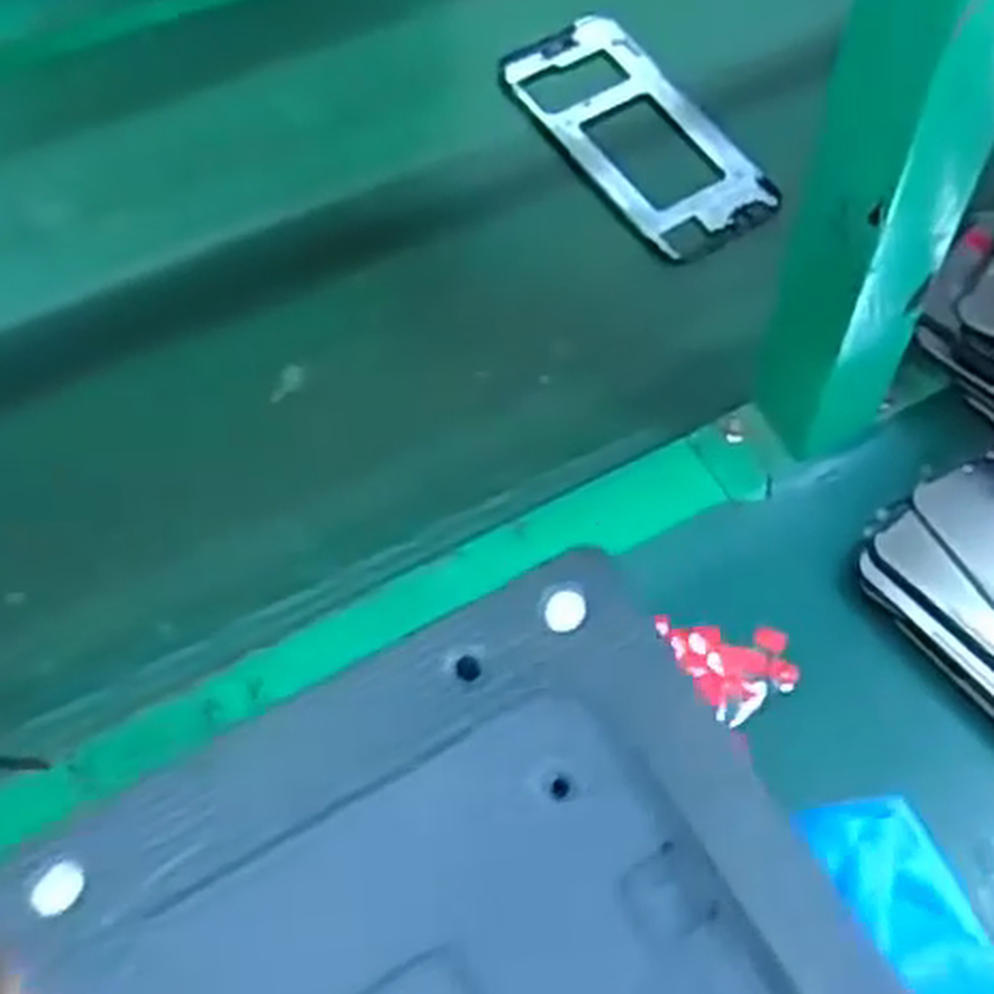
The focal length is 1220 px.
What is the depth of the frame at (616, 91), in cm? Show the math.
Edges: (541, 40), (732, 238)
Physical size ≈ 14.3 cm
Size in the image = sqrt((732 - 541)^2 + (238 - 40)^2) = 275 px
Distance from the camera = focal length * physical size / size in the image = 1220 * 14.3 / 275 = 63.4 cm
